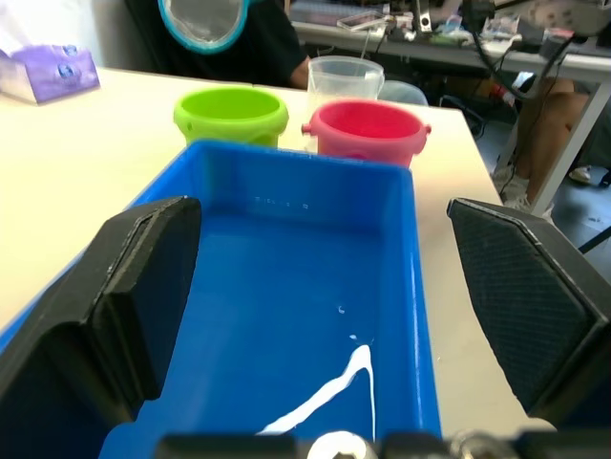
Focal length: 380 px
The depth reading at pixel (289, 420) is 207 mm.
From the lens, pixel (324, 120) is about 390 mm away.
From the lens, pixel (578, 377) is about 60 mm away.
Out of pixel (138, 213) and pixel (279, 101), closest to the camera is pixel (138, 213).
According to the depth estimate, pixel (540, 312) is 65 mm from the camera.
